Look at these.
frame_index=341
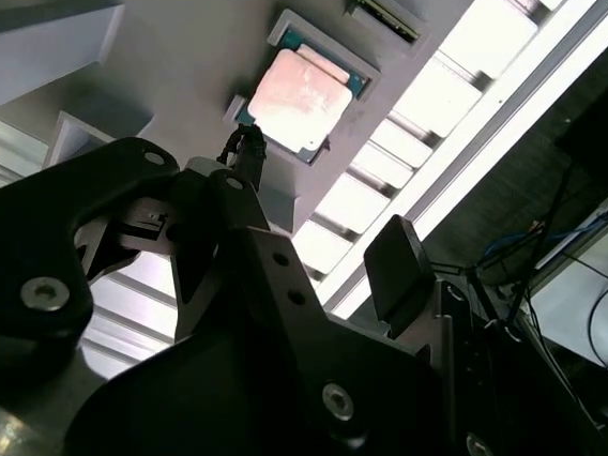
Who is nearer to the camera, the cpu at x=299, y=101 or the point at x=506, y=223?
The cpu at x=299, y=101.
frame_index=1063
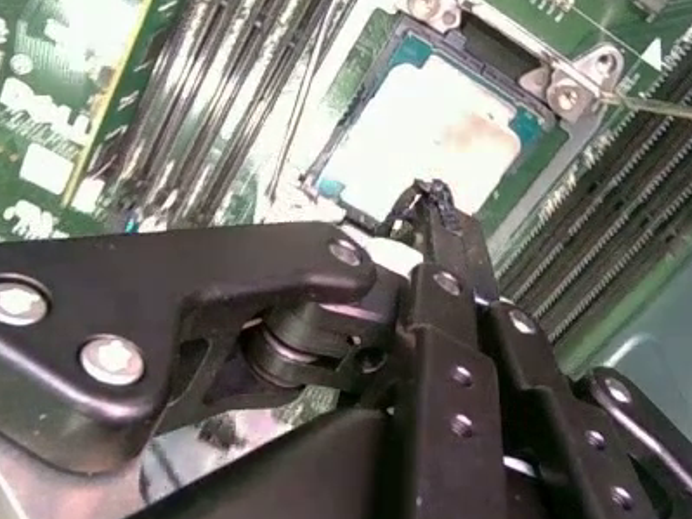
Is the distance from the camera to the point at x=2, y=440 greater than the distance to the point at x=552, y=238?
No.
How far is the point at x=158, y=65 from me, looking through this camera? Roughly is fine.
19 centimeters.
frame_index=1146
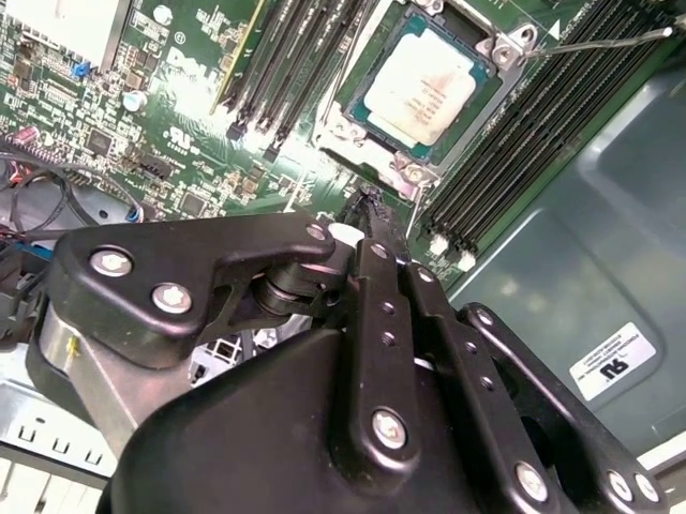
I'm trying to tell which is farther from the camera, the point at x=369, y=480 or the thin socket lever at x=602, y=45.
The thin socket lever at x=602, y=45.
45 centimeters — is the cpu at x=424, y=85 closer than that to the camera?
Yes.
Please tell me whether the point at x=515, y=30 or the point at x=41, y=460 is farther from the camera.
The point at x=41, y=460.
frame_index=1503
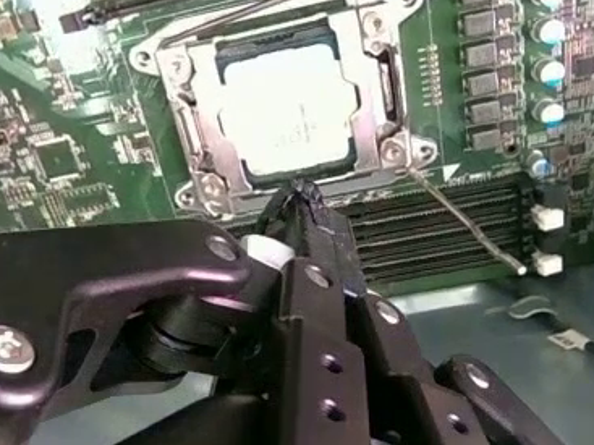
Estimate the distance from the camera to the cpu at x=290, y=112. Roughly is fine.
23 centimeters.
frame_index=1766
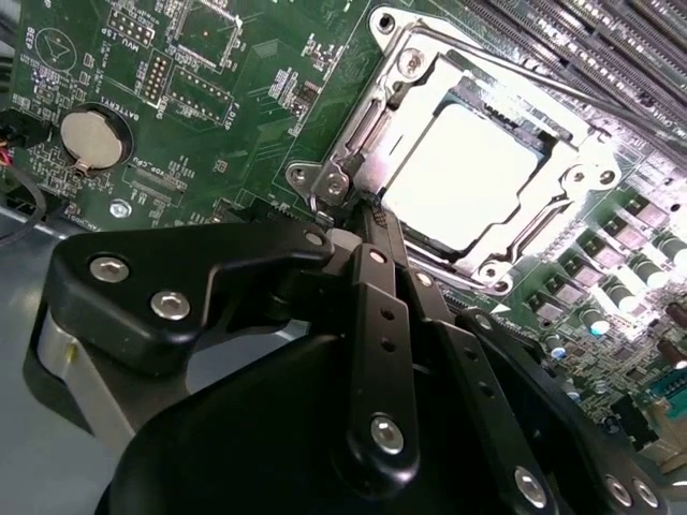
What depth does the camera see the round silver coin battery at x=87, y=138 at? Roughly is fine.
14 centimeters.
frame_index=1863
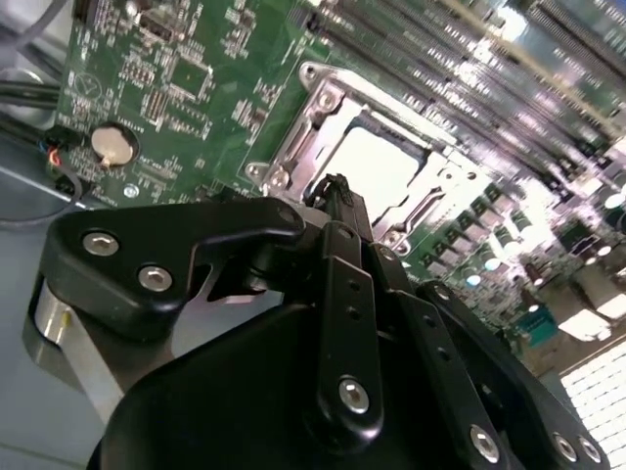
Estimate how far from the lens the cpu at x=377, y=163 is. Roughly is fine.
19 centimeters.
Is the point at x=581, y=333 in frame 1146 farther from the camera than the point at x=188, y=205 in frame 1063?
No.
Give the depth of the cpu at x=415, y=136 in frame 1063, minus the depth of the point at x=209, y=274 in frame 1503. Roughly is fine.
9 centimeters.
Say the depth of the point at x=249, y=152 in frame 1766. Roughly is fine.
15 centimeters.
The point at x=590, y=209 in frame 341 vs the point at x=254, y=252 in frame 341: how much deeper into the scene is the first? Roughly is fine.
110 centimeters.
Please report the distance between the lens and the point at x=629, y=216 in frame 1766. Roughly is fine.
16 centimeters.
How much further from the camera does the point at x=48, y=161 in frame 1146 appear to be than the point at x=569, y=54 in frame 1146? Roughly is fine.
4 centimeters.
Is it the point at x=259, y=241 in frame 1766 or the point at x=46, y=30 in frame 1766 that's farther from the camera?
The point at x=46, y=30 in frame 1766.
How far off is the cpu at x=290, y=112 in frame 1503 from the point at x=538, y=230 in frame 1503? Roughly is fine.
11 centimeters.
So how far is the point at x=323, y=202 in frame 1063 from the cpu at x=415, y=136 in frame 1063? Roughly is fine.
4 centimeters.
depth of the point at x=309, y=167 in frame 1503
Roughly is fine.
25 centimeters.
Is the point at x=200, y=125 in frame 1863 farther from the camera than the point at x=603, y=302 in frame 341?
No.
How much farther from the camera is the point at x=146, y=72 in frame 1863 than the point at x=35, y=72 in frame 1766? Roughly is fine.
4 centimeters.
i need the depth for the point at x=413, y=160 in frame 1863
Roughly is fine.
18 centimeters.
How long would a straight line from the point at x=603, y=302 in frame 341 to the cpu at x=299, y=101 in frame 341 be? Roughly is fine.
138 centimeters.
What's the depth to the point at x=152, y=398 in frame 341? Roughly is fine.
6 centimeters.
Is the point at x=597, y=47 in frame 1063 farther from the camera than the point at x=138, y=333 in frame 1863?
Yes.
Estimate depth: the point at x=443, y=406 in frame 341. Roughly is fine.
8 centimeters.
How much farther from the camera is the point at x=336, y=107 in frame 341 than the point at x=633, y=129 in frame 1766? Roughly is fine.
7 centimeters.
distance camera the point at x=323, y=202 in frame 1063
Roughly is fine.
21 centimeters.
